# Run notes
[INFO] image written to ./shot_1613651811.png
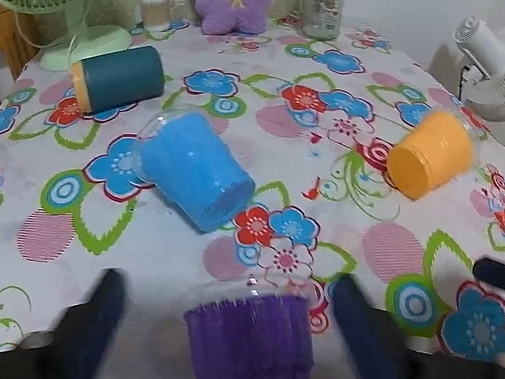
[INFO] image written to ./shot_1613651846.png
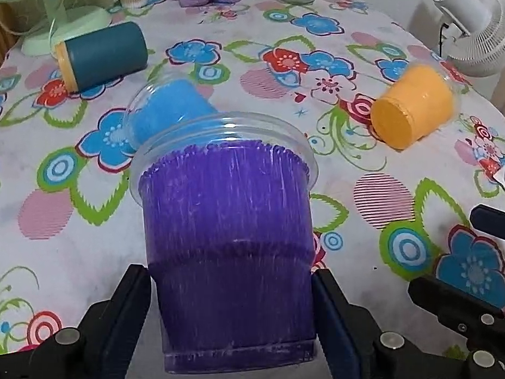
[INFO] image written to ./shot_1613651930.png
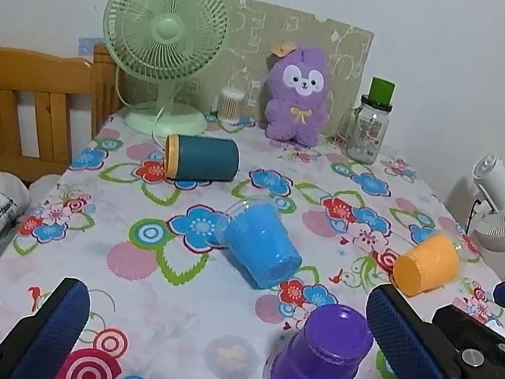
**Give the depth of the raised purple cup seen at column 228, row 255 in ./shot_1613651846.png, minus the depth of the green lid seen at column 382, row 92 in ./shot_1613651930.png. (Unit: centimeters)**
-52.7 centimetres

